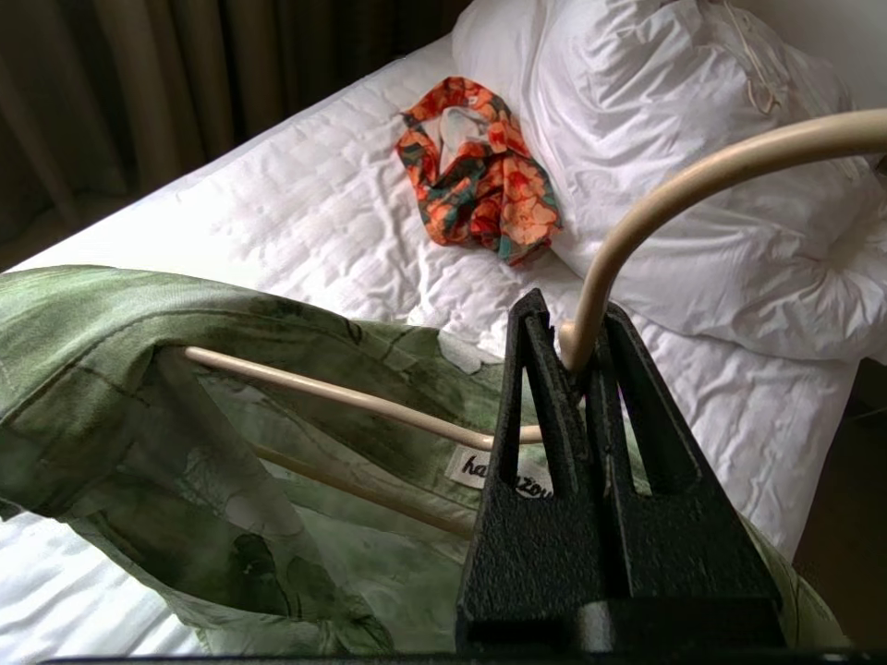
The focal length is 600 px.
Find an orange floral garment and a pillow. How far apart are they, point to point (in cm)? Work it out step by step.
Orange floral garment: at (484, 201), depth ≈ 104.1 cm
Pillow: at (640, 81), depth ≈ 97.8 cm
Difference across the image ≈ 32.0 cm
Depth difference = 104.1 − 97.8 = 6.3 cm
Total distance = √(difference across the image² + depth difference²) = √(32.0² + 6.3²) = 32.6 cm
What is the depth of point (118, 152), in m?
1.764
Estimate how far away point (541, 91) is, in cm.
111.8
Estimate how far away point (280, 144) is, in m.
1.110
